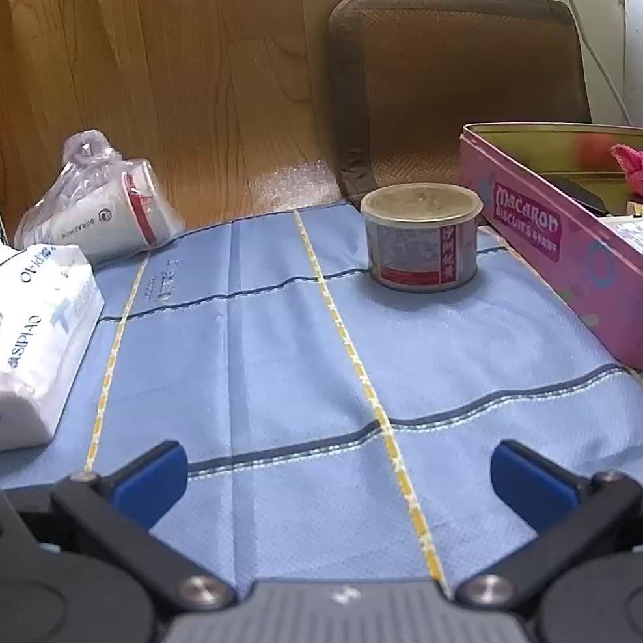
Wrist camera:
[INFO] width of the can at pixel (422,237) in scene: 7.6 cm.
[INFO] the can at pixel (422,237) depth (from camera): 30.5 cm.
